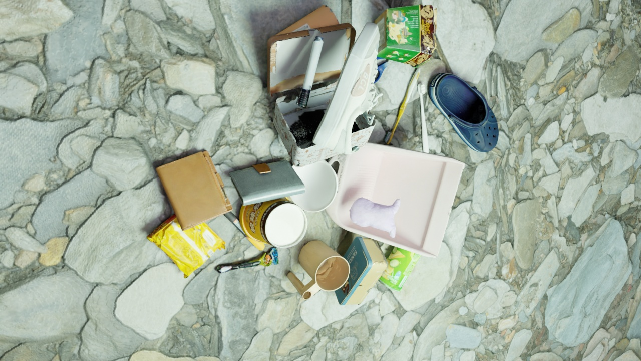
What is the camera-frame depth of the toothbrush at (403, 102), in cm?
107.0
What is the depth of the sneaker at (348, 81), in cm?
82.6
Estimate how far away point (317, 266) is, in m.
0.993
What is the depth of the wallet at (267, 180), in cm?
93.0
